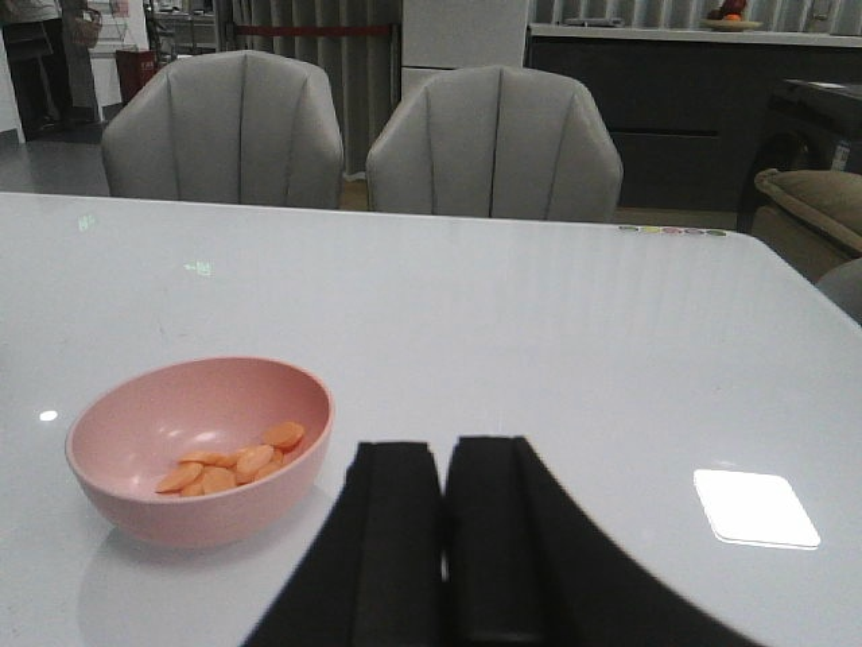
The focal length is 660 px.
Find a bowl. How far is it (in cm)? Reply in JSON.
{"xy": [217, 405], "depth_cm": 40.9}
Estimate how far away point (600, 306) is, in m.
0.65
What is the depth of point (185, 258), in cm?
73.2
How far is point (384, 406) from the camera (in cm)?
47.5
